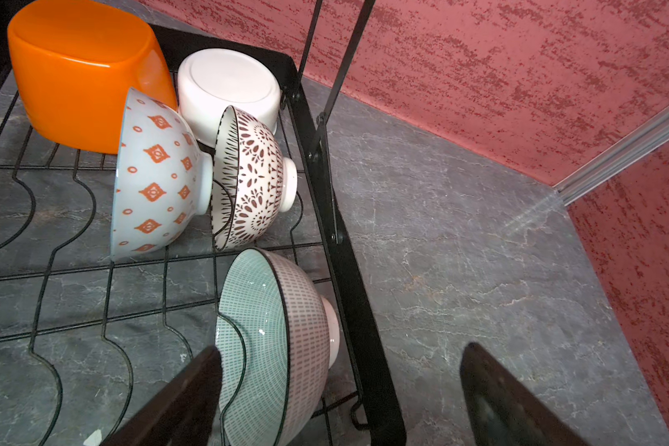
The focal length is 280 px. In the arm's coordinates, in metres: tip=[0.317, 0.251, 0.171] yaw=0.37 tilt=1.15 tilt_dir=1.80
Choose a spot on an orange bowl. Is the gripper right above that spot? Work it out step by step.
Orange bowl: at (85, 49)
Spot straight below the gripper: (301, 385)
Offset right in the image ~ -0.182 m
Offset up in the image ~ 0.198 m
Image right, in the arm's axes = (cos(yaw), sin(yaw)) = (cos(0.37), sin(0.37)) = (0.932, 0.362)
Image up, in the arm's axes = (-sin(yaw), cos(yaw)) = (-0.362, 0.932)
Move = offset right * image right + offset up * image up = -0.182 * (0.932, 0.362) + 0.198 * (-0.362, 0.932) = (-0.241, 0.119) m
New position = tip + move = (0.317, 0.251) + (-0.241, 0.119) = (0.076, 0.370) m
Distance to move = sqrt((-0.241)**2 + 0.119**2) = 0.269 m
Lined up (within 0.02 m)? 0.269 >= 0.02, so no
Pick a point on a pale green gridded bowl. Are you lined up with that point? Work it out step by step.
Pale green gridded bowl: at (259, 411)
Spot straight below the gripper: (301, 385)
Offset right in the image ~ -0.012 m
Offset up in the image ~ -0.007 m
Image right, in the arm's axes = (cos(yaw), sin(yaw)) = (cos(0.37), sin(0.37)) = (0.932, 0.362)
Image up, in the arm's axes = (-sin(yaw), cos(yaw)) = (-0.362, 0.932)
Move = offset right * image right + offset up * image up = -0.012 * (0.932, 0.362) + (-0.007) * (-0.362, 0.932) = (-0.009, -0.011) m
New position = tip + move = (0.317, 0.251) + (-0.009, -0.011) = (0.308, 0.240) m
Distance to move = sqrt((-0.009)**2 + (-0.011)**2) = 0.014 m
Lined up (within 0.02 m)? 0.014 < 0.02, so yes
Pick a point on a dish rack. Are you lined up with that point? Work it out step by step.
Dish rack: at (57, 317)
Spot straight below the gripper: (301, 385)
Offset right in the image ~ -0.161 m
Offset up in the image ~ 0.045 m
Image right, in the arm's axes = (cos(yaw), sin(yaw)) = (cos(0.37), sin(0.37)) = (0.932, 0.362)
Image up, in the arm's axes = (-sin(yaw), cos(yaw)) = (-0.362, 0.932)
Move = offset right * image right + offset up * image up = -0.161 * (0.932, 0.362) + 0.045 * (-0.362, 0.932) = (-0.166, -0.016) m
New position = tip + move = (0.317, 0.251) + (-0.166, -0.016) = (0.151, 0.235) m
Distance to move = sqrt((-0.166)**2 + (-0.016)**2) = 0.167 m
Lined up (within 0.02 m)? 0.167 >= 0.02, so no
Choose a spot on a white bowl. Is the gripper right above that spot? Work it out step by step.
White bowl: at (221, 78)
Spot straight below the gripper: (301, 385)
Offset right in the image ~ -0.096 m
Offset up in the image ~ 0.252 m
Image right, in the arm's axes = (cos(yaw), sin(yaw)) = (cos(0.37), sin(0.37)) = (0.932, 0.362)
Image up, in the arm's axes = (-sin(yaw), cos(yaw)) = (-0.362, 0.932)
Move = offset right * image right + offset up * image up = -0.096 * (0.932, 0.362) + 0.252 * (-0.362, 0.932) = (-0.181, 0.200) m
New position = tip + move = (0.317, 0.251) + (-0.181, 0.200) = (0.136, 0.451) m
Distance to move = sqrt((-0.181)**2 + 0.200**2) = 0.270 m
Lined up (within 0.02 m)? 0.270 >= 0.02, so no
